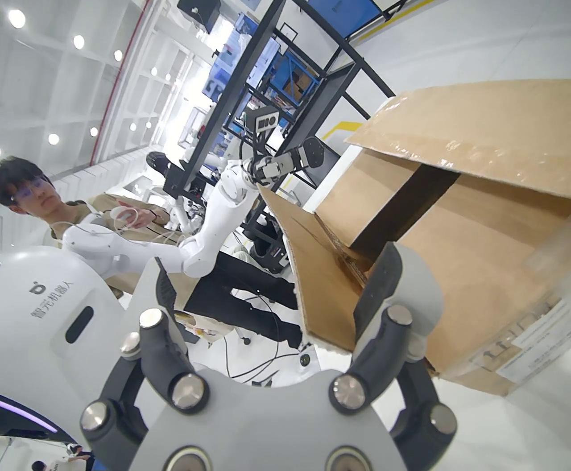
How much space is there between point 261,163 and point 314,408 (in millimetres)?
452

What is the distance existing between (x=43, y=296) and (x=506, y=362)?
0.545m

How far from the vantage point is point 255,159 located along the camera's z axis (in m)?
0.475

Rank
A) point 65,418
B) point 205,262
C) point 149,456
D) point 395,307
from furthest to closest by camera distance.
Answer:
point 205,262
point 65,418
point 395,307
point 149,456

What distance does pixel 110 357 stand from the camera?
35.9 cm

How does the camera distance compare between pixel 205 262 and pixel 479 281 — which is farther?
pixel 205 262

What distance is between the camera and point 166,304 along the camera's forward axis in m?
0.093

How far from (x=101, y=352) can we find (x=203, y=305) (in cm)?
67.6

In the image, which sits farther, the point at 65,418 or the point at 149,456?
the point at 65,418

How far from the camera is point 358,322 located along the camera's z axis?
3.50 inches

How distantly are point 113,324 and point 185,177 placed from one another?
616 mm

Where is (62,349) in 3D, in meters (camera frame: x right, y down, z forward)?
(-0.319, 0.162, 0.299)

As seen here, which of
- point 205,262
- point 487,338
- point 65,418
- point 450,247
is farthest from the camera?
point 205,262

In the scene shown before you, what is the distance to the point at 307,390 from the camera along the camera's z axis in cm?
5.9

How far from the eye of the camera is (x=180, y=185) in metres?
0.870

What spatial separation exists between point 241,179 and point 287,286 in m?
0.884

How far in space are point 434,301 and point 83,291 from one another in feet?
1.570

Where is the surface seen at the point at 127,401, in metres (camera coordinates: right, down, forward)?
(-0.047, 0.050, 0.065)

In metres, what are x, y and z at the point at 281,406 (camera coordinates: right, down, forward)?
(0.000, 0.043, 0.056)

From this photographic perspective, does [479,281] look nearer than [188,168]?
Yes

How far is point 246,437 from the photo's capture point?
5.0 cm

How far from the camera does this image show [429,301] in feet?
0.251

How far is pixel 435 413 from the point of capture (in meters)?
0.062
